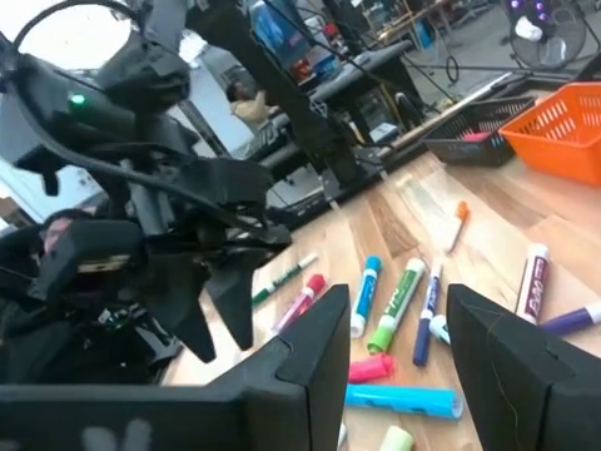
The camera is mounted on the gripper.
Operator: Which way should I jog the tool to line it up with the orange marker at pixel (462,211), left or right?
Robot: Right, that's it.
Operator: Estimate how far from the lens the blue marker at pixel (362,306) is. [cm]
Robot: It's roughly 42.5 cm from the lens.
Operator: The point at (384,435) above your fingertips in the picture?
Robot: No.
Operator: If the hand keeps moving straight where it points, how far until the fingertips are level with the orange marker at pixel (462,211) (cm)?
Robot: Roughly 36.5 cm ahead of the tips.
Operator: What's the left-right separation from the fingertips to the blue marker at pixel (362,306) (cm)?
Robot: 0.8 cm left to line up with the blue marker at pixel (362,306).
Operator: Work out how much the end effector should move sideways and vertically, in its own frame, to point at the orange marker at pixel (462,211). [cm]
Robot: The sideways and vertical offset from the gripper's axis to the orange marker at pixel (462,211) is 11.1 cm right and 9.7 cm down.
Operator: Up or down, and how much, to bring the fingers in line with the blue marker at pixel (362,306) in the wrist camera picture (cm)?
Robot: Nudge it 17.2 cm down.
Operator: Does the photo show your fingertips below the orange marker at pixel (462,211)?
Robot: Yes.
